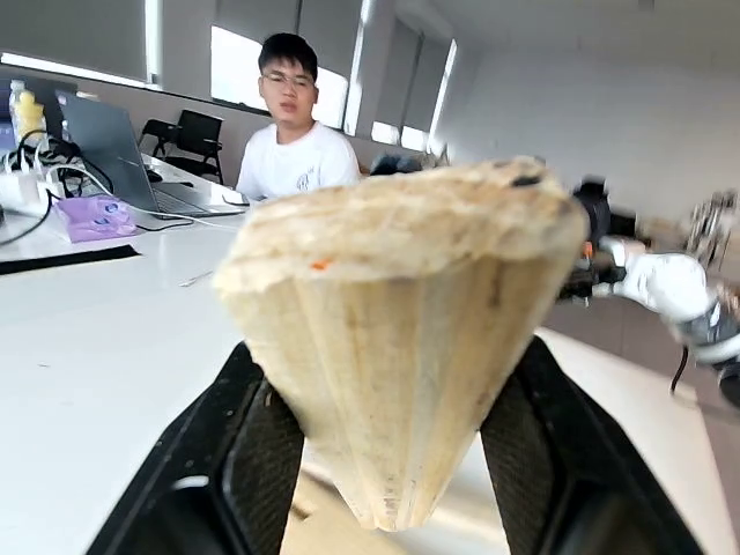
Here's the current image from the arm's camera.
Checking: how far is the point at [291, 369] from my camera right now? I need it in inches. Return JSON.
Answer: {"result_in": 2.4}
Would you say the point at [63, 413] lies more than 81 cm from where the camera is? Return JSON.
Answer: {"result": false}
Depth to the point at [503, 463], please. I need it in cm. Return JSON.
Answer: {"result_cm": 7.0}
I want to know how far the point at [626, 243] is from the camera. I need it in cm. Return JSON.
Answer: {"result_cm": 38.0}
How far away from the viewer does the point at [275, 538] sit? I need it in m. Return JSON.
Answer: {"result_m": 0.066}
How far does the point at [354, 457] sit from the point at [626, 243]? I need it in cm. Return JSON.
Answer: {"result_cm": 41.4}
